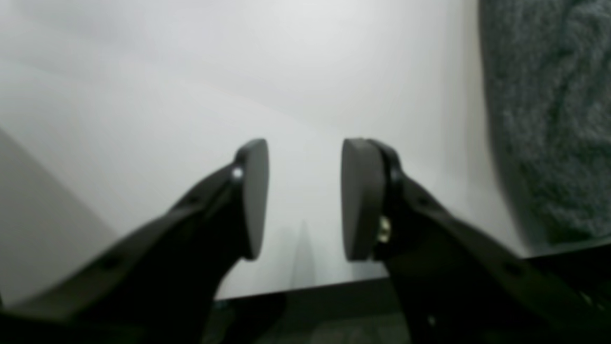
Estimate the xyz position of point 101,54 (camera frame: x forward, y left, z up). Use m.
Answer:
(0.198, 0.141, 0.081)

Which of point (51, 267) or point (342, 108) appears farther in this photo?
point (51, 267)

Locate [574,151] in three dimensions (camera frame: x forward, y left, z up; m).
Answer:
(0.124, -0.119, 0.009)

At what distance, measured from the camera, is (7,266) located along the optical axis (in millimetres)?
236

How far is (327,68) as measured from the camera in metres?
0.17

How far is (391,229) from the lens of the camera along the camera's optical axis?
0.290 feet

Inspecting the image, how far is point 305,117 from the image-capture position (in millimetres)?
177

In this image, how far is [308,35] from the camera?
171mm

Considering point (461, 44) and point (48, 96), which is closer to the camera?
point (461, 44)

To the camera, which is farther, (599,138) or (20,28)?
(20,28)

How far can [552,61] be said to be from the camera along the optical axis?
135 mm

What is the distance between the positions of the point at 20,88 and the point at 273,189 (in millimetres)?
209

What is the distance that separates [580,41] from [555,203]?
79 millimetres

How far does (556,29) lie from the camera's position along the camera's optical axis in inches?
5.25

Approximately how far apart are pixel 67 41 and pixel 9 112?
0.08m

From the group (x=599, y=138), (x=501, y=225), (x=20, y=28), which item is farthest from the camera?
(x=20, y=28)

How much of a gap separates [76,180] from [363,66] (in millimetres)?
219

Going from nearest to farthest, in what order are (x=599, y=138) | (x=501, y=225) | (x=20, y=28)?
(x=599, y=138) → (x=501, y=225) → (x=20, y=28)

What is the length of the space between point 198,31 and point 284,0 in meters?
0.06

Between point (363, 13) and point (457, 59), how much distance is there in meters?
0.06

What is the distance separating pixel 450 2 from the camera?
15.5 cm

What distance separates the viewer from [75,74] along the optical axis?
0.20 metres

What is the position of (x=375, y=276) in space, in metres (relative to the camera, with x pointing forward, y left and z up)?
(0.178, -0.044, -0.065)
